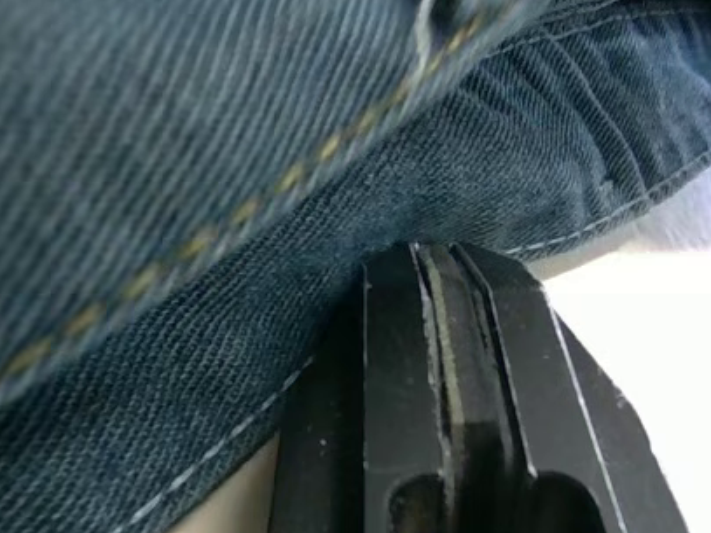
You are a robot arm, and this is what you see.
Query: Estimate depth: the spot at (2, 455).
A) 6.5 cm B) 3.8 cm
Result: A
Query: Going by depth from the camera, is the spot at (317, 84) the nearer one relative to the denim hem at (648, 74)?
A) Yes B) No
Result: A
Query: Which of these two is further from the camera: the spot at (710, 231), the spot at (224, 369)?
A) the spot at (710, 231) B) the spot at (224, 369)
Result: A
Query: What is the depth value of the spot at (563, 263)?
A) 11.9 cm B) 19.8 cm
Result: A
Query: depth from camera for the spot at (154, 261)
A) 22.2 cm B) 11.6 cm C) 6.1 cm
Result: C
Query: Find the distance between the spot at (462, 339) and the camera.
A) 13.8 cm B) 6.7 cm
Result: B
